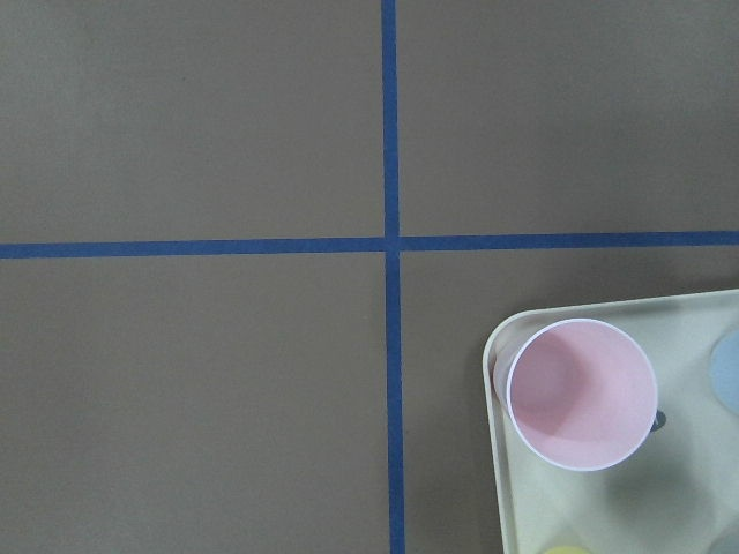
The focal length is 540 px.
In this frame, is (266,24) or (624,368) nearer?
(624,368)

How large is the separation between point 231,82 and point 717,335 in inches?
14.59

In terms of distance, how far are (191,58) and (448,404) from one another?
298 millimetres

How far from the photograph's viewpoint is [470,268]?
36.3 centimetres

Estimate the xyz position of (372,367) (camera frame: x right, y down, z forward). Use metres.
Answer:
(0.002, 0.058, 0.358)

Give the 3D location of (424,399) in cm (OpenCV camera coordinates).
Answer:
(3.6, 7.9, 35.6)

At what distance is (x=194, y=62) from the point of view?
0.376 metres

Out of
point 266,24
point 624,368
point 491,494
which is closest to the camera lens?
point 624,368

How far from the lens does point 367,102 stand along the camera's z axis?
37.2 cm

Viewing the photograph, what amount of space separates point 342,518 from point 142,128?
29.8 centimetres

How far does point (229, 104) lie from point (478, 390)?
26.0 centimetres

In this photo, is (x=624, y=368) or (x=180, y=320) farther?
(x=180, y=320)

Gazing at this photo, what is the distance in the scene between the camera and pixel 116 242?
1.207 feet

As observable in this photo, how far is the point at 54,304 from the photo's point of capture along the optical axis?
1.198 ft

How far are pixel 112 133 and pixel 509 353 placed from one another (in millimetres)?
304

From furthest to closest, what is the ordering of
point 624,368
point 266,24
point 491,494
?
1. point 266,24
2. point 491,494
3. point 624,368

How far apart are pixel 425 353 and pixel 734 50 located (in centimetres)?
30.1

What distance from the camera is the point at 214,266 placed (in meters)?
0.365

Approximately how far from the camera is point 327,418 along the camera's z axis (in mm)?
356

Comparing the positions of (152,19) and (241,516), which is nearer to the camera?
(241,516)

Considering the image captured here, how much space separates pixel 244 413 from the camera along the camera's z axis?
357 millimetres

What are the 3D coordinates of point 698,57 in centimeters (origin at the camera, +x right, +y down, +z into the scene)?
(22.8, -15.5, 37.0)

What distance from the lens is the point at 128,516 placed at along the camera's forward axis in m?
0.354
